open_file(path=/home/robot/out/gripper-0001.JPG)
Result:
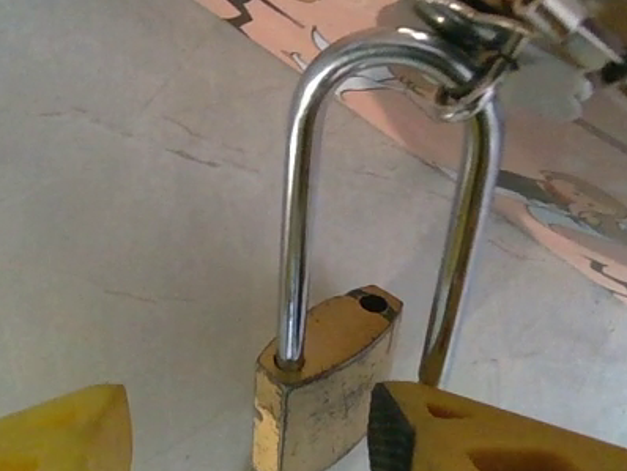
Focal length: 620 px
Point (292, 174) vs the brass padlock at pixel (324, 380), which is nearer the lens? point (292, 174)
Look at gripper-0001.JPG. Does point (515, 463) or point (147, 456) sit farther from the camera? point (147, 456)
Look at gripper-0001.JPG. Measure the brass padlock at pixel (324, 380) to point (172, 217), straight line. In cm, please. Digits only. 3.9
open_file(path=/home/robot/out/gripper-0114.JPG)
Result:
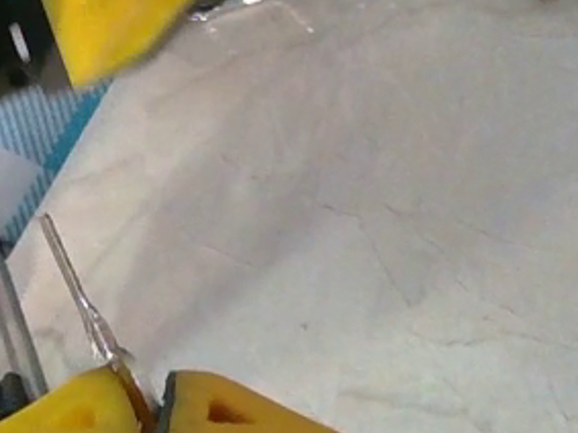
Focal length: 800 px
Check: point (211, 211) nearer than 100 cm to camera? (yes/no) yes
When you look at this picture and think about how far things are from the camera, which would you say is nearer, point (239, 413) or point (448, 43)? point (239, 413)
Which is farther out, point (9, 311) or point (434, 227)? point (9, 311)
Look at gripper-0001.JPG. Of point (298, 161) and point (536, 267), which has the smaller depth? point (298, 161)
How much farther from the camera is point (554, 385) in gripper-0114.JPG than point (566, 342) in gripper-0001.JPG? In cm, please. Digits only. 15.5
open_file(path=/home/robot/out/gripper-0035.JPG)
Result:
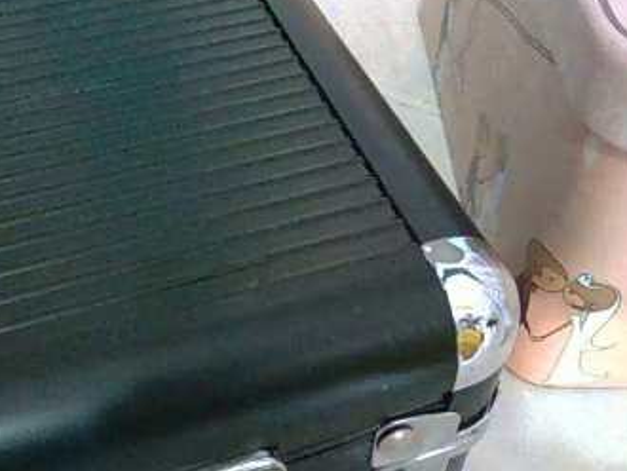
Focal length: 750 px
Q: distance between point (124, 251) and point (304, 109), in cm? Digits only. 4.0
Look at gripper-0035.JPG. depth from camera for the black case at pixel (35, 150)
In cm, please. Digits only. 11.9
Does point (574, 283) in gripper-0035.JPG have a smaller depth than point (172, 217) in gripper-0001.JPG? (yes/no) no
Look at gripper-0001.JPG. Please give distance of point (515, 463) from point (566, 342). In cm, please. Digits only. 8.3
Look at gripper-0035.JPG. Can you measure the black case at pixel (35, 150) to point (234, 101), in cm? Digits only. 3.3
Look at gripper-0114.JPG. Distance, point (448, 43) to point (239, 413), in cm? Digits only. 35.2
